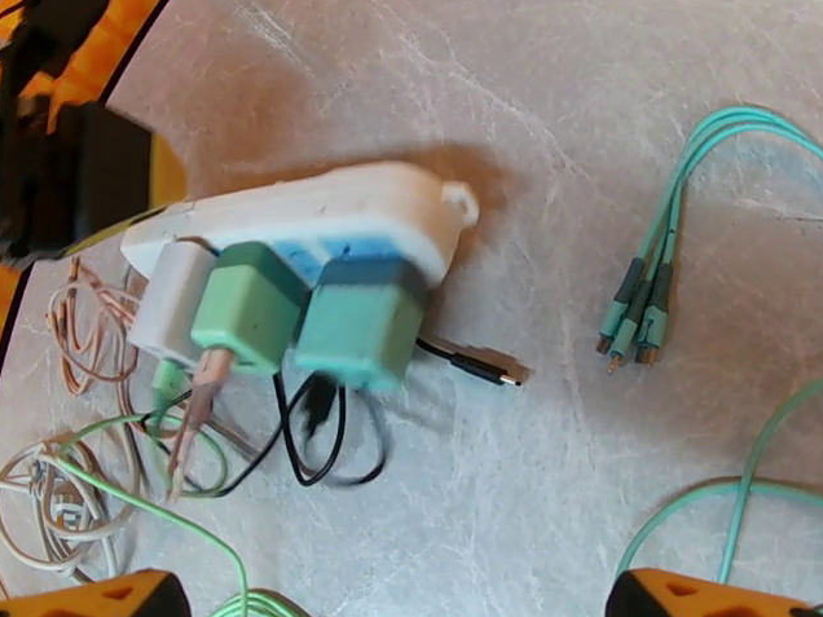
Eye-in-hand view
Query: Determine how far the end effector tips are from the white plug located at [172, 302]. I need it in cm.
Result: 18.1 cm
Query: How far are the fingers' ends from the white power strip located at [315, 205], in cm?
Result: 15.4 cm
Query: How much approach distance remains between the fingertips and the green plug located at [250, 308], in cm?
Result: 13.9 cm
Query: my fingertips and the black USB lead located at [483, 366]: how far apart, in cm?
Result: 12.7 cm
Query: How much left-right adjustment before the fingers are lined up with the green plug located at [250, 308], in cm?
Result: Left 6.3 cm
Query: Is the teal plug located at [360, 314] within a radius of 5.3 cm around the gripper fingertips?
Result: No
